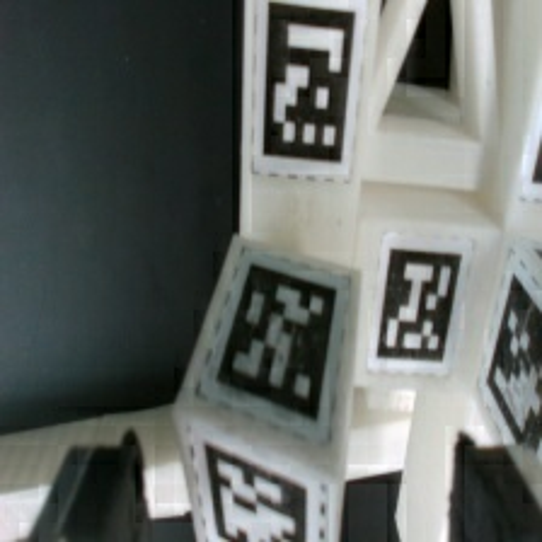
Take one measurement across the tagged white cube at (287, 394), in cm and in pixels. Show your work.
True span ≈ 3.2 cm
Edges: (184, 386), (348, 400)
Apparent span = sqrt((348 - 184)^2 + (400 - 386)^2) = 165 px
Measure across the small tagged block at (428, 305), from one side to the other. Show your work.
True span ≈ 2.3 cm
Edges: (378, 300), (457, 309)
Apparent span = sqrt((457 - 378)^2 + (309 - 300)^2) = 80 px
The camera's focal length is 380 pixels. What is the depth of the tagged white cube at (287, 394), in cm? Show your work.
Depth = focal length * true span / apparent span = 380 * 3.2 / 165 = 7.4 cm
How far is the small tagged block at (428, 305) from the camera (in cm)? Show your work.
Depth = focal length * true span / apparent span = 380 * 2.3 / 80 = 10.9 cm
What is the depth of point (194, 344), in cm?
22.4
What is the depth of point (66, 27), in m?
0.178
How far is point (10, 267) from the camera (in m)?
0.206
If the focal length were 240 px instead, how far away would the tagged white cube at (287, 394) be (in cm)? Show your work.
Depth = focal length * true span / apparent span = 240 * 3.2 / 165 = 4.7 cm
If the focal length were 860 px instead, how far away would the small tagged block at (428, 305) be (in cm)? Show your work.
Depth = focal length * true span / apparent span = 860 * 2.3 / 80 = 24.7 cm
